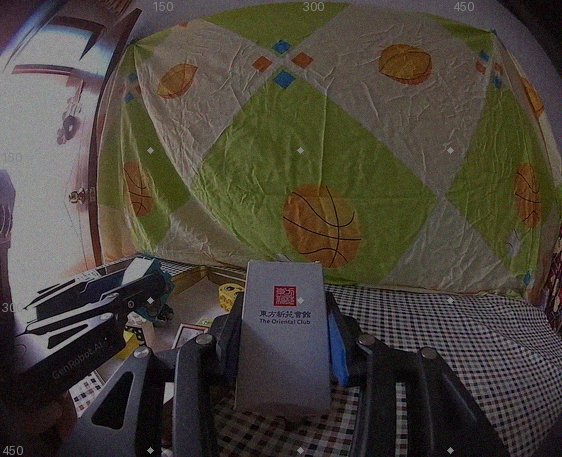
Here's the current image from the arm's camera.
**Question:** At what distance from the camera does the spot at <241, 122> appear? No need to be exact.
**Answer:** 39 cm

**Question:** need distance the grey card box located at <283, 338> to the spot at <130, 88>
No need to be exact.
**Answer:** 82 cm

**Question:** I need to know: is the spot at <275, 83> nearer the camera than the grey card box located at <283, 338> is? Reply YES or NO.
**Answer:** NO

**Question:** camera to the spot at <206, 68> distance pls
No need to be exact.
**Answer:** 38 cm

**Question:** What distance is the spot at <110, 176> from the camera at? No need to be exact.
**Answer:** 52 cm

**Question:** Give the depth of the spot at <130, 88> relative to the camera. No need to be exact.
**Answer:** 44 cm

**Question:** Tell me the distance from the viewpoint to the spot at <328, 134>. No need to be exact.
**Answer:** 36 cm

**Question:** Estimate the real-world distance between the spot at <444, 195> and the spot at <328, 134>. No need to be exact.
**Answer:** 26 cm

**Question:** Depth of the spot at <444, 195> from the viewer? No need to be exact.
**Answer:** 33 cm

